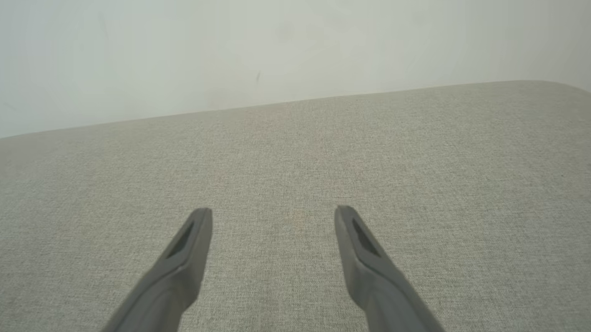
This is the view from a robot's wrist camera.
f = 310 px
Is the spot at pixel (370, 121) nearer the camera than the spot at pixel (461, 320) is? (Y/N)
N

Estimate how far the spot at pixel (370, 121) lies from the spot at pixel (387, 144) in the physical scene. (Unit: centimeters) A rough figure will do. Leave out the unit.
6

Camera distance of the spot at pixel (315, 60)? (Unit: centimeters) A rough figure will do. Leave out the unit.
60

